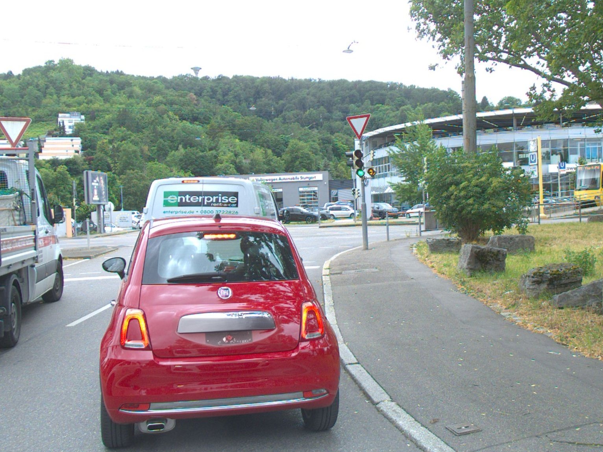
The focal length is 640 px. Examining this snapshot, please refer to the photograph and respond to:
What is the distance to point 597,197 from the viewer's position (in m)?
43.7

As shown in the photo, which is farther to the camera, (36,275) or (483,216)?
(483,216)

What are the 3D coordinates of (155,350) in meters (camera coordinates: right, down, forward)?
(-0.90, 0.73, 3.94)

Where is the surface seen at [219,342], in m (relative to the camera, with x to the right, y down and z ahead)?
(-0.51, 0.69, 3.99)

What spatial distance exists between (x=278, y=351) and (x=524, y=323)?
4.58 metres

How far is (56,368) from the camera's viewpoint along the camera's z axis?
6.52 m

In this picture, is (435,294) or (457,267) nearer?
(435,294)

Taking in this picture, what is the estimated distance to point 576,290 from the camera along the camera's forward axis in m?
8.04

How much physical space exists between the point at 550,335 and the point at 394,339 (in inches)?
67.6

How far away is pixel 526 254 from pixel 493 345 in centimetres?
693

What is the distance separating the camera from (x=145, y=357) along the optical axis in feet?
12.8

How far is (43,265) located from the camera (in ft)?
31.2

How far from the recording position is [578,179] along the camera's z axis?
4597 cm

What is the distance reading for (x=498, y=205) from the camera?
17.3 m

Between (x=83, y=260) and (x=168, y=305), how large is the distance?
16528 millimetres

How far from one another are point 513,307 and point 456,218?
32.4 ft

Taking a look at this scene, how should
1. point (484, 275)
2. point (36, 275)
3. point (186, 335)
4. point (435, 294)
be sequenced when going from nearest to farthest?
1. point (186, 335)
2. point (36, 275)
3. point (435, 294)
4. point (484, 275)

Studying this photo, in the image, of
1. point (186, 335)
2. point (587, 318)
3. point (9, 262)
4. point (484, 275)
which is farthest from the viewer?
point (484, 275)

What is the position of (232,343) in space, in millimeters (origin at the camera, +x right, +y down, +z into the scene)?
(-432, 701, 3989)

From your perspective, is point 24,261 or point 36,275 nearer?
point 24,261

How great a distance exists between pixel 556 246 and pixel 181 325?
14.8 meters

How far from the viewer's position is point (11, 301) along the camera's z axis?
7170 millimetres

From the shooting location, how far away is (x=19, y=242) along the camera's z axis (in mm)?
7556
